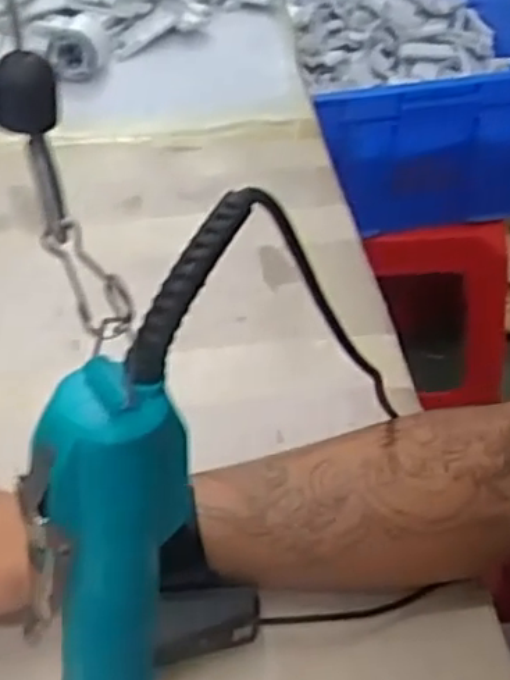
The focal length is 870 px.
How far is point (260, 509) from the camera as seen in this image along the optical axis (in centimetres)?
45.6

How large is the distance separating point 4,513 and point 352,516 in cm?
17.6

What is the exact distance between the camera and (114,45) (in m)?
0.960

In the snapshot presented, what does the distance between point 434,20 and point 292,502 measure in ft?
3.442

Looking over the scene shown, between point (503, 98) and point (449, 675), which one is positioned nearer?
point (449, 675)

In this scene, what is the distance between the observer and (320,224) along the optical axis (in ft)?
2.409

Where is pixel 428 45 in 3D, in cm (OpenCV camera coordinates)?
(25.8, -43.8, 127.0)

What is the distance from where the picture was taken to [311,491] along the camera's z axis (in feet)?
1.501

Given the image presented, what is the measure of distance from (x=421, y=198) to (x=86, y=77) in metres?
0.476

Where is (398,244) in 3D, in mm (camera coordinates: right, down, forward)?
(197, -132, 1191)

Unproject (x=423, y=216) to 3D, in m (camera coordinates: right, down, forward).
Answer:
(0.227, -0.168, 1.171)

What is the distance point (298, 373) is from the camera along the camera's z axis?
0.615 metres

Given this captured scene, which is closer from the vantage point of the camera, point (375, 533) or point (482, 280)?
point (375, 533)

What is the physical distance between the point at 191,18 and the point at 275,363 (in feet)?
1.837

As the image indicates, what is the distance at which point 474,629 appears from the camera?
0.474m

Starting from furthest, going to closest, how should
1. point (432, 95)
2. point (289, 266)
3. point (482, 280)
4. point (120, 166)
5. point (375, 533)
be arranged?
1. point (482, 280)
2. point (432, 95)
3. point (120, 166)
4. point (289, 266)
5. point (375, 533)

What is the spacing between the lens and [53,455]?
24.0cm

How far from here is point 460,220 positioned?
119.0 cm

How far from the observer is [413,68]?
126.0 centimetres

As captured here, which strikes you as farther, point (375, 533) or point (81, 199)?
point (81, 199)

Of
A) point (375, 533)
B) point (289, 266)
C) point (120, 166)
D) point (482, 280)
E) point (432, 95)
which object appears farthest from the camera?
point (482, 280)

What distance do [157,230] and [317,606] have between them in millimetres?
341

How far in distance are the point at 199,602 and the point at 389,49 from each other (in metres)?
1.050
